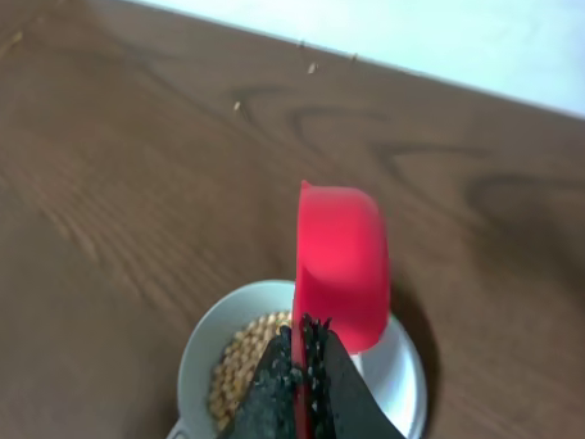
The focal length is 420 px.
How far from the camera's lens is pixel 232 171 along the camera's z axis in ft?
1.476

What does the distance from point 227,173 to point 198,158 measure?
0.160 ft

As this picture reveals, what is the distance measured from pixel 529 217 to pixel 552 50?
135 millimetres

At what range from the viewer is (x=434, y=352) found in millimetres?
312

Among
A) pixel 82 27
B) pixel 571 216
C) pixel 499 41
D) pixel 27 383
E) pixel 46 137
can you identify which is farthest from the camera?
pixel 82 27

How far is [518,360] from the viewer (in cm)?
29.4

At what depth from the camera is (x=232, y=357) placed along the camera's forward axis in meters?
0.291

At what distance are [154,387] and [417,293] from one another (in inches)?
9.43

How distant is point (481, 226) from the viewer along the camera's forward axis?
34.6 centimetres

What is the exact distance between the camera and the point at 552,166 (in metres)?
0.353

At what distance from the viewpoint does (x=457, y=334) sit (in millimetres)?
313

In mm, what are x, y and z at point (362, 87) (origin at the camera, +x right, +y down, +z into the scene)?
(76, -143, 452)

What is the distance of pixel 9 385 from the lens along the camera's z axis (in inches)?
15.93

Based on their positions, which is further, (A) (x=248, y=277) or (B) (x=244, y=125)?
(B) (x=244, y=125)

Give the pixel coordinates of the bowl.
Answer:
(407, 375)

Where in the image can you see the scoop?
(338, 268)

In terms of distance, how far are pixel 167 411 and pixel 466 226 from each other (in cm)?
29.6

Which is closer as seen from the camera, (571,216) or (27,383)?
(571,216)

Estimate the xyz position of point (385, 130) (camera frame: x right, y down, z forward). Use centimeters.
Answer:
(9.4, -9.0, 41.9)
